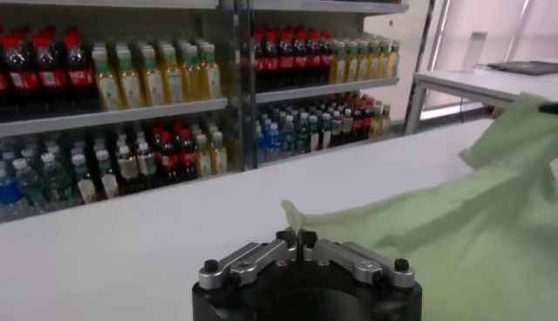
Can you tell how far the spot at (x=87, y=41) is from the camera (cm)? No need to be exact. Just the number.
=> 109
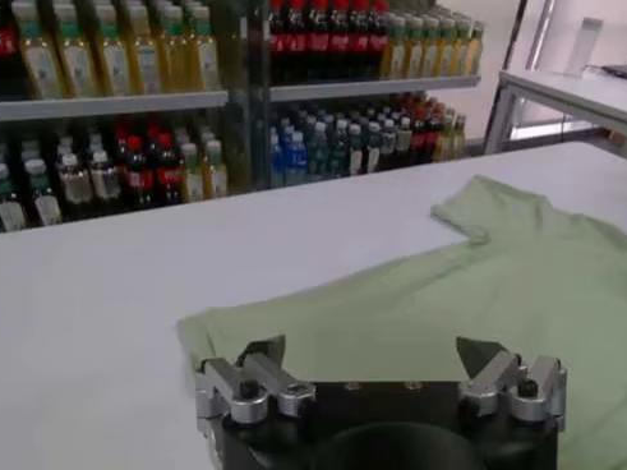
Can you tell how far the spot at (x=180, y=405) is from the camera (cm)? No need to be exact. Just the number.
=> 30
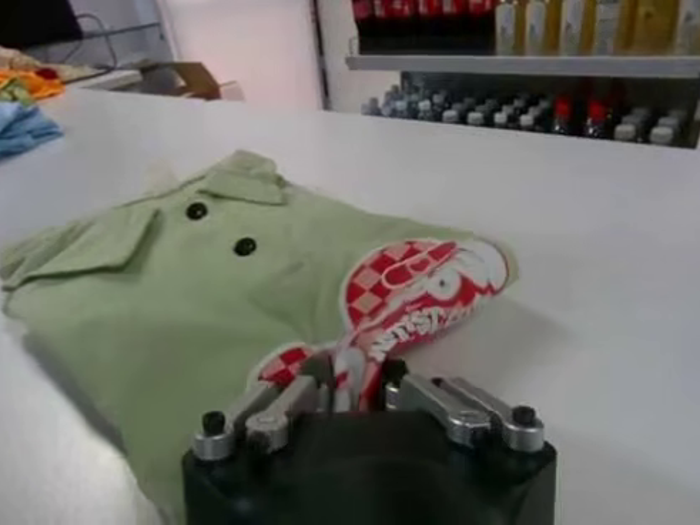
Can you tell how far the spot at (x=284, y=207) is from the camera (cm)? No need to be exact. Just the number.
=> 39
